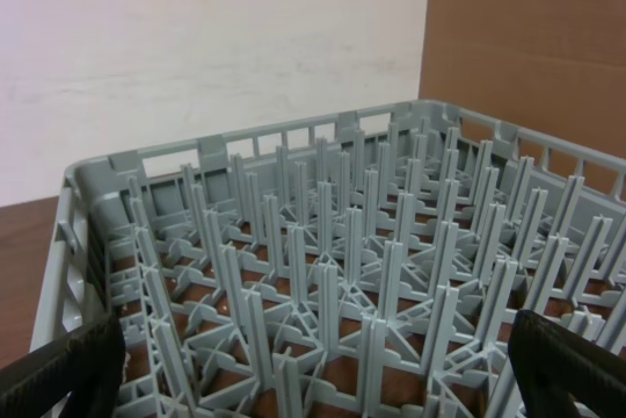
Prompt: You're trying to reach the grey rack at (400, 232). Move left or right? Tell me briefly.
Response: Going by the photo, right.

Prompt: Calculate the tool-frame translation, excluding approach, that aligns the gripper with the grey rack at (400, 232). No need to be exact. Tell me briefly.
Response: Move 8cm right and 10cm down.

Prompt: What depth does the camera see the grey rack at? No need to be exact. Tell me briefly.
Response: It's 35cm away.

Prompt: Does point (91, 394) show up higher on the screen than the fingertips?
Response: No.

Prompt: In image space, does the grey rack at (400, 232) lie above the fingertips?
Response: Yes.

